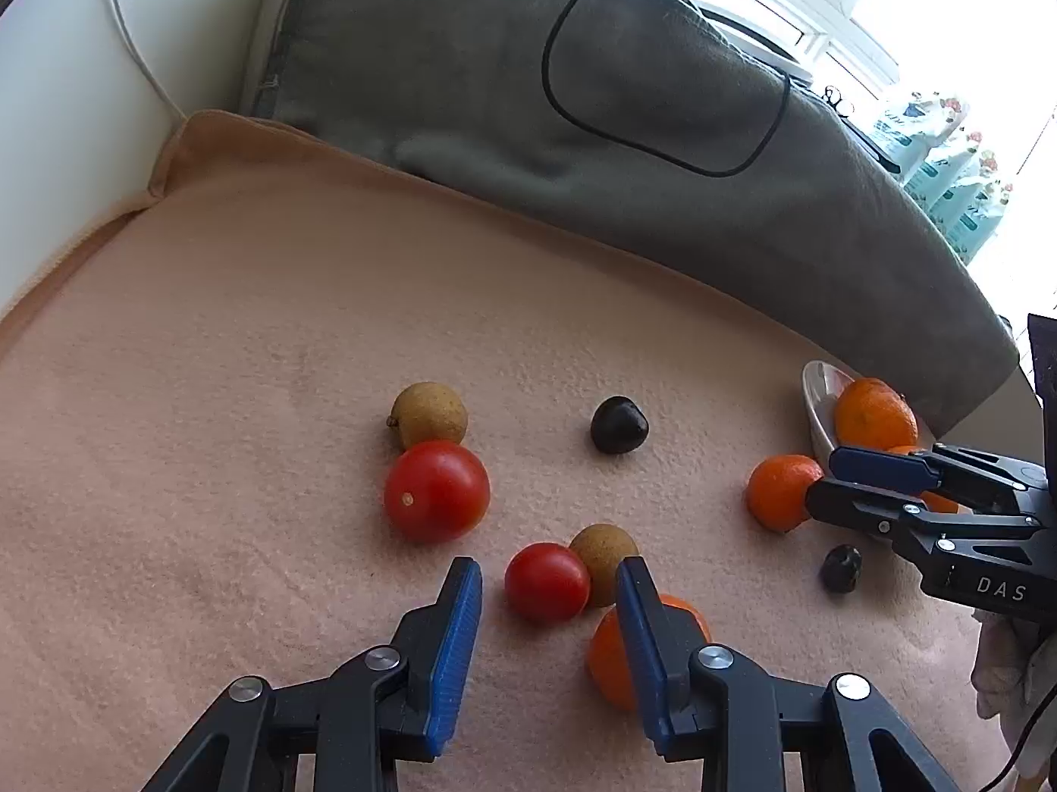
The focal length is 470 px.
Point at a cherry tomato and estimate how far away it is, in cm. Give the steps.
Location: (437, 488)
Edges: (384, 491), (489, 491)
Span in the image = 489 - 384 = 105 px
True span: about 3.1 cm
Distance from the camera = focal length * true span / span in the image = 470 * 3.1 / 105 = 13.9 cm
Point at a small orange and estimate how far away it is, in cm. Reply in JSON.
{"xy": [779, 484], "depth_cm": 19.9}
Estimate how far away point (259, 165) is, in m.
0.210
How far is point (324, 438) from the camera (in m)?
0.145
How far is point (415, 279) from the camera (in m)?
0.218
